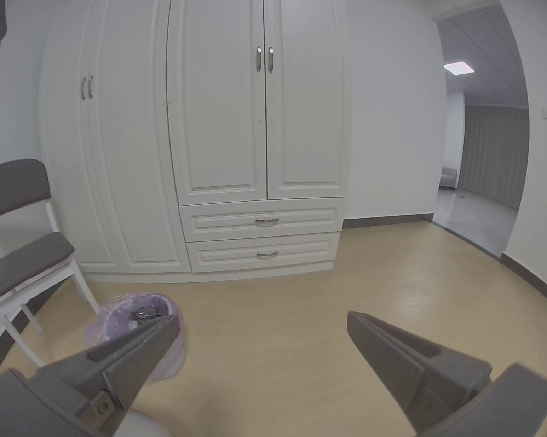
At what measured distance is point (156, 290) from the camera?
830mm

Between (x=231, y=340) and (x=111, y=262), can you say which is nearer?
(x=231, y=340)

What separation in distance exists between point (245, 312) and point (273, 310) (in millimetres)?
129

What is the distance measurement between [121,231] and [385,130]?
2005mm

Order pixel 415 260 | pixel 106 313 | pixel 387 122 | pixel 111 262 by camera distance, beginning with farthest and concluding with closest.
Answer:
pixel 387 122 → pixel 415 260 → pixel 111 262 → pixel 106 313

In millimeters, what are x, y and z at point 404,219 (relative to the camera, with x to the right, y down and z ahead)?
(1426, 4, 1767)

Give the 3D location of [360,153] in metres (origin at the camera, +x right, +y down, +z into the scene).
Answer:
(0.720, -0.535, 1.397)

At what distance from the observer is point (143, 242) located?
0.778m

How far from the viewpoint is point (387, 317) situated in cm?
70.7

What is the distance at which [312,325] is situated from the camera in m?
0.696

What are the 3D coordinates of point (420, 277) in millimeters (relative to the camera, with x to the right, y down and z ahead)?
(938, 359, 960)

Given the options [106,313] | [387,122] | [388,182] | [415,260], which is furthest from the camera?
[388,182]

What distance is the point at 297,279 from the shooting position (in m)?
0.991

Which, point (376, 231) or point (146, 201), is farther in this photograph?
point (376, 231)

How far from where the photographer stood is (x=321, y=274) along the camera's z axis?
40.47 inches

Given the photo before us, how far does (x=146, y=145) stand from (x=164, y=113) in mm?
155

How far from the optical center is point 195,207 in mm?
769

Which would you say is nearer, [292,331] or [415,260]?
[292,331]

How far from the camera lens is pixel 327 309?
779mm

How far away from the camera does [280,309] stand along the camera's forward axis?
0.779 m

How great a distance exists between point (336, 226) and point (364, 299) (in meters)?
0.399

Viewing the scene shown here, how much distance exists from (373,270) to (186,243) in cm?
109.3

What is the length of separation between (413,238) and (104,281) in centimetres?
240.5
